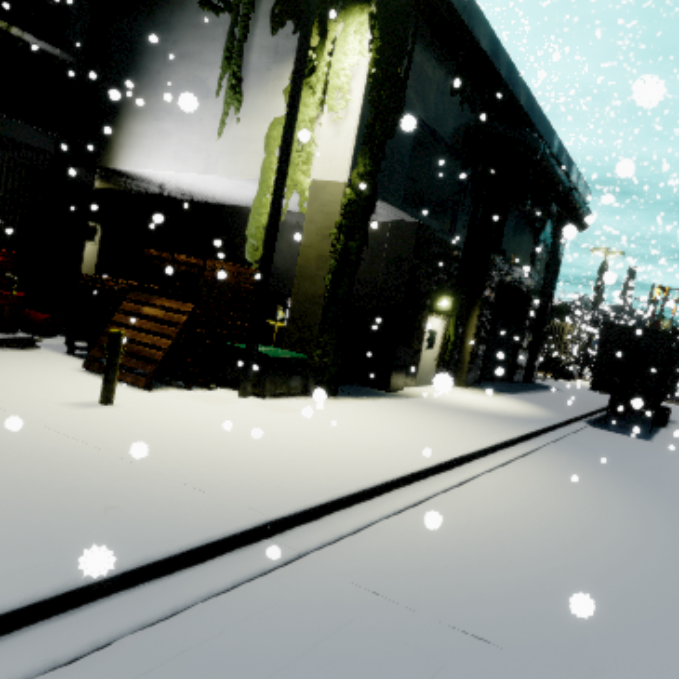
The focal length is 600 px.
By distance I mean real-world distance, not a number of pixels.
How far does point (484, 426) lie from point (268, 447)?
690cm

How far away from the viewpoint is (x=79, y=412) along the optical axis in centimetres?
899

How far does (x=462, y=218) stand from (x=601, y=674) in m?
17.4

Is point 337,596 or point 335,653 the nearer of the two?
point 335,653

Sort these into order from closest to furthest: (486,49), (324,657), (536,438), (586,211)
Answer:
(324,657) → (536,438) → (486,49) → (586,211)

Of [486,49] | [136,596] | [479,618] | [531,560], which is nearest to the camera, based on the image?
[136,596]

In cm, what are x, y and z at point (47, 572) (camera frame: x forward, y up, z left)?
(424, -161, 198)

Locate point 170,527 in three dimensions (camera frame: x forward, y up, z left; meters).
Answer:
(5.40, -1.68, 1.47)

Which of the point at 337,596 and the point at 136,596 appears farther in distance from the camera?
the point at 337,596

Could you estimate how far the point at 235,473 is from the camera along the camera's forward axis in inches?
286

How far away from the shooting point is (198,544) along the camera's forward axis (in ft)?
16.8

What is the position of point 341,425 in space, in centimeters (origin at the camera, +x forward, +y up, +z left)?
(1125, -165, -9)

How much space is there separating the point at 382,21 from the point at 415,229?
5405 millimetres

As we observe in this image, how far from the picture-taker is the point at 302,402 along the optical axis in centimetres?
1295

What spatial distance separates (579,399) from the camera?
26667mm

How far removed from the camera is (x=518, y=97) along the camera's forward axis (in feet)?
63.8

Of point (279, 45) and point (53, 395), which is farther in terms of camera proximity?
point (279, 45)

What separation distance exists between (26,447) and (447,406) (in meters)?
11.4

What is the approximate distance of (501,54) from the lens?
17655mm

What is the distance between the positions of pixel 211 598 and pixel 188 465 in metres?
2.66

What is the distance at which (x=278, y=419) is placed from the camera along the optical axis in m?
10.8

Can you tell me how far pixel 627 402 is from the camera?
941 inches

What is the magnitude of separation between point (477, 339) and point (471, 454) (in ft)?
39.7
